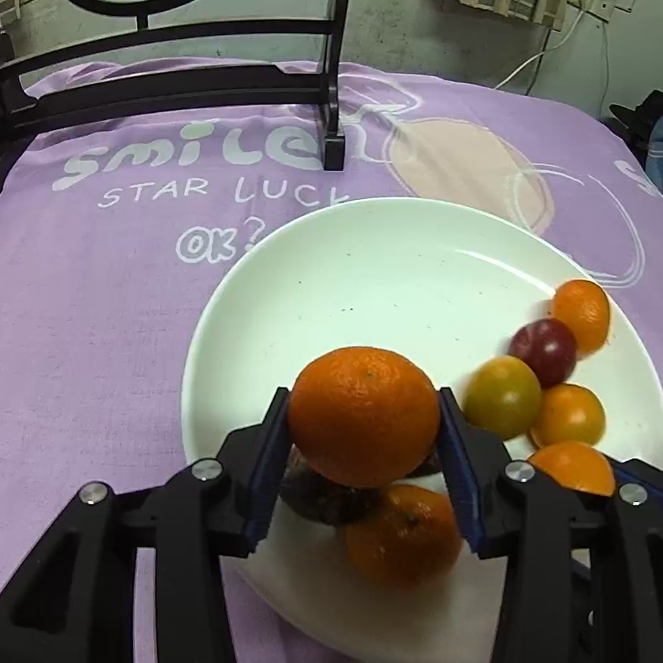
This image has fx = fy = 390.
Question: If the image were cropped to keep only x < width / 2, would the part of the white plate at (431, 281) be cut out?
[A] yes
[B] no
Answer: A

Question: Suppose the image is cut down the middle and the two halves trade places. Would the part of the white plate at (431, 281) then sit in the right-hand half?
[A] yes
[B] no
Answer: B

